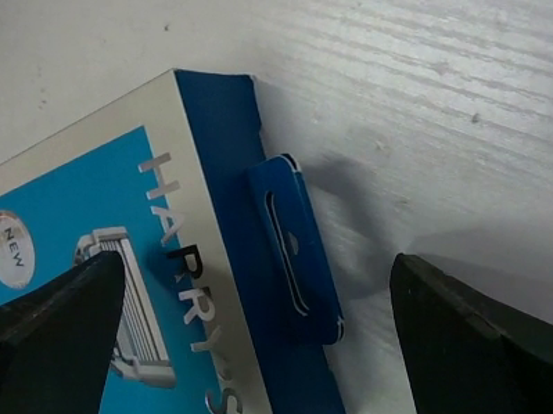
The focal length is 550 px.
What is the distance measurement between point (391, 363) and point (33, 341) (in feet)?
0.339

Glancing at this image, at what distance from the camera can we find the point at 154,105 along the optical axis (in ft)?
0.486

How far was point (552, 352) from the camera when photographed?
0.078 metres

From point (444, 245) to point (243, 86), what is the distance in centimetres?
7.5

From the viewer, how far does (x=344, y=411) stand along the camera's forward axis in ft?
0.557

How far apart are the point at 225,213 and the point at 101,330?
0.042 meters

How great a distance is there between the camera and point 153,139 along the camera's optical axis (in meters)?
0.150

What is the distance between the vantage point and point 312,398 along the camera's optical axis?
0.157 metres

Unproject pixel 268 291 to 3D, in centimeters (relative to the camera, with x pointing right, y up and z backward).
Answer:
(-0.2, -2.3, -15.1)

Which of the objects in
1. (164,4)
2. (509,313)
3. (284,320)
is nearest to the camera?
(509,313)

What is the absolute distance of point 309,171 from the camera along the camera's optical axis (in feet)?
0.539

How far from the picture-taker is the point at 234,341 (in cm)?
14.5

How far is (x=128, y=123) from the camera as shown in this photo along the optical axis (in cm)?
15.4

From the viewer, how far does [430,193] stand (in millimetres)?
147

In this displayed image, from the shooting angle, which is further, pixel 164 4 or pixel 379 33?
pixel 164 4

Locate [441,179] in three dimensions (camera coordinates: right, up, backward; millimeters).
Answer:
(43, 7, -145)

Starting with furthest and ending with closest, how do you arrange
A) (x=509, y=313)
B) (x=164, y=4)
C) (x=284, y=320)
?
(x=164, y=4)
(x=284, y=320)
(x=509, y=313)

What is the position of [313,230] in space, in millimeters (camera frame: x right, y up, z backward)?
(9, -6, -140)

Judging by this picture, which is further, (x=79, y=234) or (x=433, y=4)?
(x=79, y=234)

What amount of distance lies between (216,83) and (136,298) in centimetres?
6.8

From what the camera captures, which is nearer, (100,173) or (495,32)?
(495,32)

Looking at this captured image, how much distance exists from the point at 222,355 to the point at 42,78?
144mm

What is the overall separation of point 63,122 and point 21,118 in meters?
0.028
